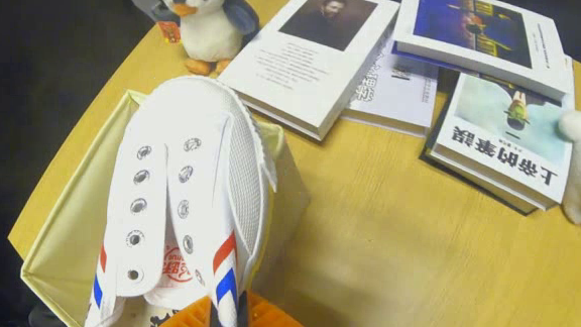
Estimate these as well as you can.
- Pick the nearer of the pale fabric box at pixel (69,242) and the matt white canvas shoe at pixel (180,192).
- the matt white canvas shoe
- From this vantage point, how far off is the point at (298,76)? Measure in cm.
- 41.4cm
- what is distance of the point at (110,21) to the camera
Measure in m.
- 0.838m
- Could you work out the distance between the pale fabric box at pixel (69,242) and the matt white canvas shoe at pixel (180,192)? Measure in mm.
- 256mm
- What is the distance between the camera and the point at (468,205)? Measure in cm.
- 36.4cm
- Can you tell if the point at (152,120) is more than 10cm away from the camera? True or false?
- true
